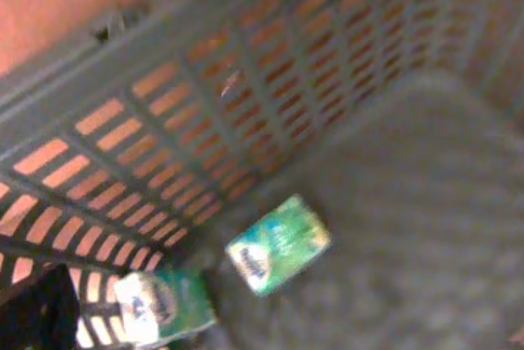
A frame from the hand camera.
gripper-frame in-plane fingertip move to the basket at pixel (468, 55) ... 0.141 metres right, then 0.072 metres down.
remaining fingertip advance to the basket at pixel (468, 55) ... 0.357 metres.
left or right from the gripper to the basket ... Right.
